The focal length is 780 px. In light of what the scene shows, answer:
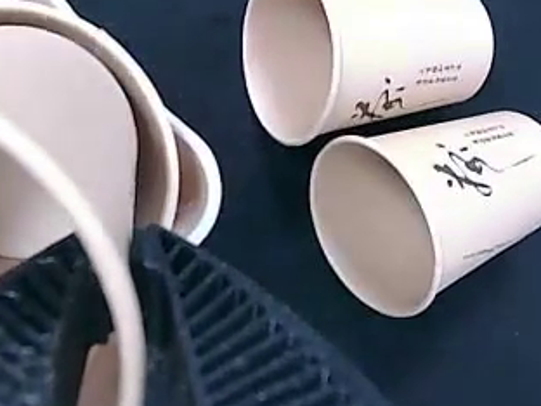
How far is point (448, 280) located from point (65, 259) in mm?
222

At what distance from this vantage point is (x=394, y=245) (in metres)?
0.36

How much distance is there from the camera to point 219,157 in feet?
1.15

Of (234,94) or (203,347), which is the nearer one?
(203,347)

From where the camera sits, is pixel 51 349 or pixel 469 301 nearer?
pixel 51 349

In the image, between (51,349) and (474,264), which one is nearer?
(51,349)

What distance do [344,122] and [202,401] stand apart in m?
0.24

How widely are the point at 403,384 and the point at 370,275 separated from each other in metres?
0.05

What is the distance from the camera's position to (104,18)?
345 mm

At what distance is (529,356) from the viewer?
1.274ft

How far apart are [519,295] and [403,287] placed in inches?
2.73

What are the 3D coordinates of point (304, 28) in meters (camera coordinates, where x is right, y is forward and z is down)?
(0.016, 0.355, -0.080)

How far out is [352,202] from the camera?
1.172 ft

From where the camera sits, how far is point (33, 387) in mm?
95

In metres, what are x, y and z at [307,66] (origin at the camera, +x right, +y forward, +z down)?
(0.017, 0.359, -0.063)

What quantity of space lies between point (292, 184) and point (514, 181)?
0.09m

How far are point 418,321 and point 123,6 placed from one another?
0.20m

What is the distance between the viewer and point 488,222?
0.32 metres

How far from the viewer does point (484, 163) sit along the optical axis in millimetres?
332

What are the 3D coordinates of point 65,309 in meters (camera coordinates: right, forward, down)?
(-0.029, 0.109, 0.015)

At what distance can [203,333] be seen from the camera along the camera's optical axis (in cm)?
10.8
